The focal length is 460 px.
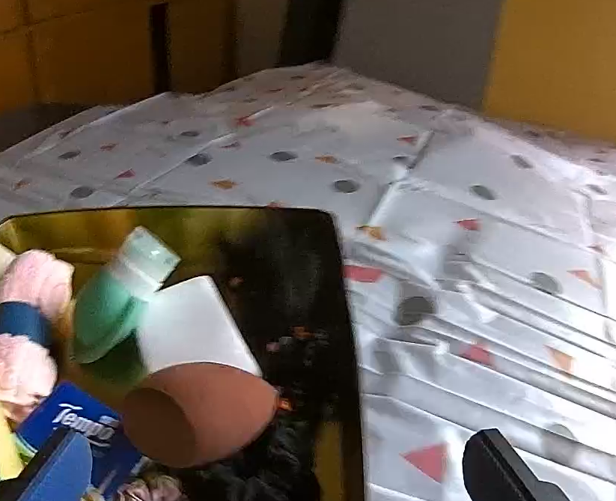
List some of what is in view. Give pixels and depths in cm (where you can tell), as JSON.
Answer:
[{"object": "gold tray", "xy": [328, 499], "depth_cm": 20.4}, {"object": "white block", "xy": [197, 333], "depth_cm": 25.6}, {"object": "rolled pink towel", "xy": [28, 294], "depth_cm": 25.9}, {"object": "blue tissue pack", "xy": [84, 427]}, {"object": "black scrunchie", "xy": [257, 494], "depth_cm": 16.8}, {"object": "green bottle", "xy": [111, 311], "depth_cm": 25.1}]

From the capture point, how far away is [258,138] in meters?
0.586

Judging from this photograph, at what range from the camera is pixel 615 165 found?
0.682 m

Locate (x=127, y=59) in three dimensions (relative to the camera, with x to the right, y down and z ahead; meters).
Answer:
(-0.473, -0.527, 1.100)

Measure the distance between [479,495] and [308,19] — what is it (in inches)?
47.52

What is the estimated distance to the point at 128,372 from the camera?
26.2 centimetres

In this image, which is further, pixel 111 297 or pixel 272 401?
pixel 111 297

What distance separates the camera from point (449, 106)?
78.9cm

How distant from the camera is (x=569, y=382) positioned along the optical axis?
0.281m

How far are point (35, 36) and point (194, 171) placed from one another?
708 mm

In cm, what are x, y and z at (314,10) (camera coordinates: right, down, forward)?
(2.7, -62.7, 108.4)

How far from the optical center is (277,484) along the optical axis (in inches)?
6.85

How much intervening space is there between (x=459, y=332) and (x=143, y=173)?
382 mm

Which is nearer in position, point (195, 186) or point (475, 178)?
point (195, 186)

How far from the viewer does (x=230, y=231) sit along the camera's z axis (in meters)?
0.340

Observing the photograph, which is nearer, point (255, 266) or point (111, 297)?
point (111, 297)

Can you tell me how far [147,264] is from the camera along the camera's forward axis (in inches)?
10.41

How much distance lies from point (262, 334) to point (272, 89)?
0.666 metres
